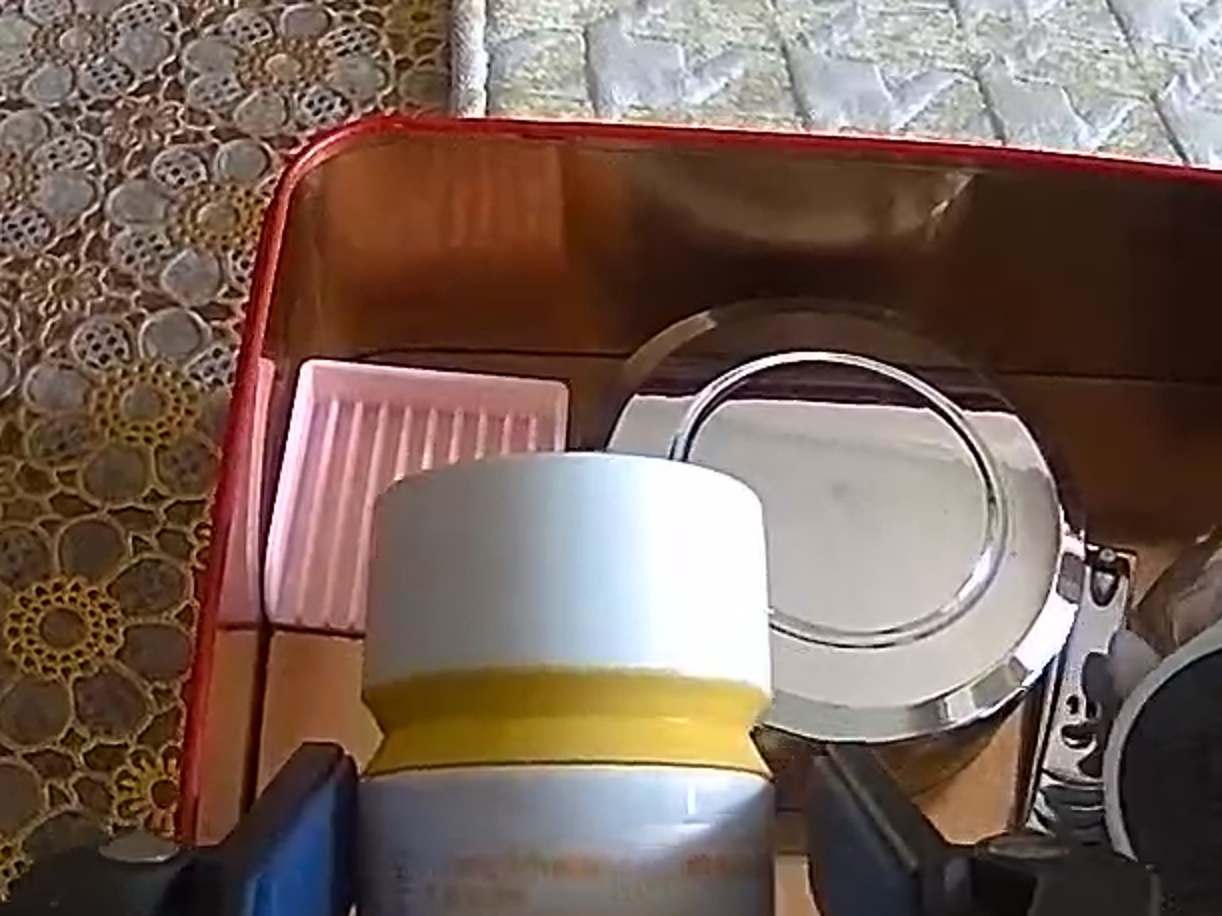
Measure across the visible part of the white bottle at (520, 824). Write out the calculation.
True size ≈ 3.6 cm
Edges: (361, 824), (769, 824)
Size in pixels = 769 − 361 = 408 px
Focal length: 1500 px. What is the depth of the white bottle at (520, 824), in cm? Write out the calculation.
Depth = focal length × true size / size in pixels = 1500 × 3.6 / 408 = 13.2 cm
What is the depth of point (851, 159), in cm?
21.0
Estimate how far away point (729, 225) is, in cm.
22.1
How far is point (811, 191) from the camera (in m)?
0.215
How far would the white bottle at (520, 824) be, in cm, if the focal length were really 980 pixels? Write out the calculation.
Depth = focal length × true size / size in pixels = 980 × 3.6 / 408 = 8.6 cm
